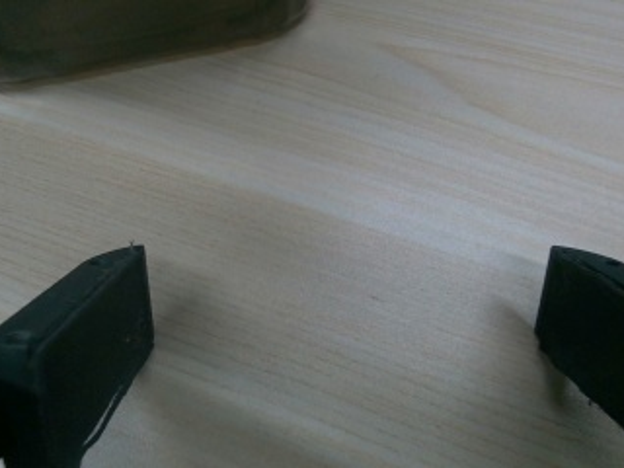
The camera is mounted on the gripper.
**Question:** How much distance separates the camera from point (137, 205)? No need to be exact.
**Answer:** 12 cm.

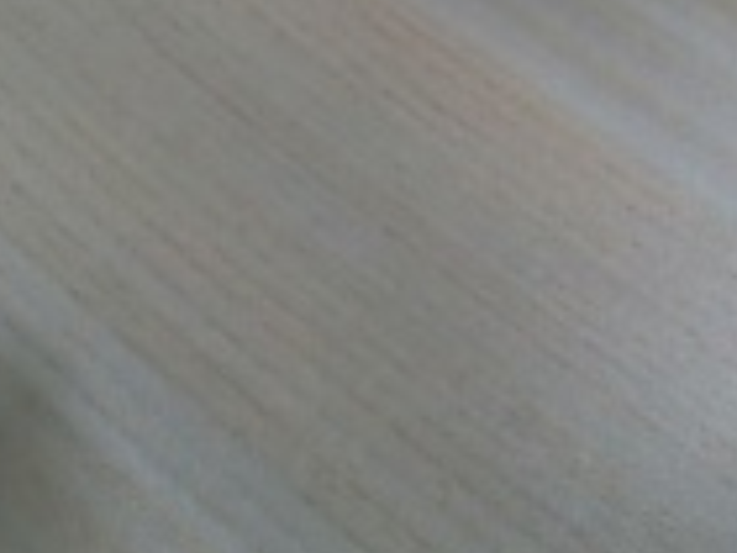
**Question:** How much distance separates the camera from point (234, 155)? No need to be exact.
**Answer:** 11 cm.

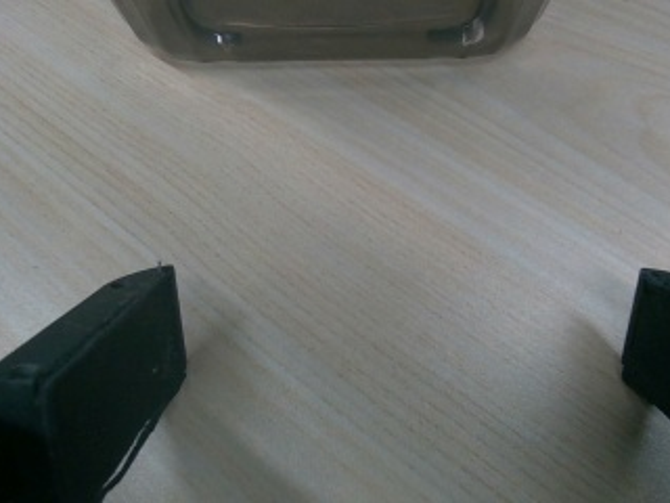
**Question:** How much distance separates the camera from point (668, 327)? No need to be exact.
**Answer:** 7 cm.

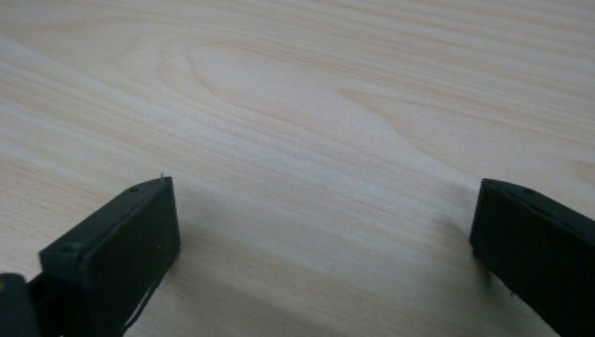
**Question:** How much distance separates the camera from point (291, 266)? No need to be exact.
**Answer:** 9 cm.

